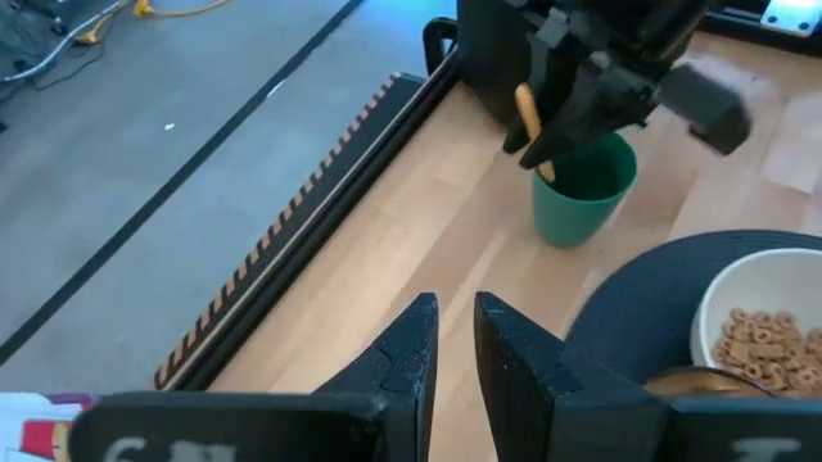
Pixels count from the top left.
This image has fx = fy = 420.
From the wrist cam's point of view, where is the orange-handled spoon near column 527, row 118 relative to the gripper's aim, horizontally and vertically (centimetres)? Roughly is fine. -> 6 cm to the right and 3 cm up should do it.
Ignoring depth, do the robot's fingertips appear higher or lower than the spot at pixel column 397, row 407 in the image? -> The robot's fingertips are higher in the image.
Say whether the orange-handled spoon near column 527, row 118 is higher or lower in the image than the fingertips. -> In the image, the orange-handled spoon near column 527, row 118 appears higher than the fingertips.
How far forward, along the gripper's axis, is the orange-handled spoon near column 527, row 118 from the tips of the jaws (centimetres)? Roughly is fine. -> Roughly 19 cm.
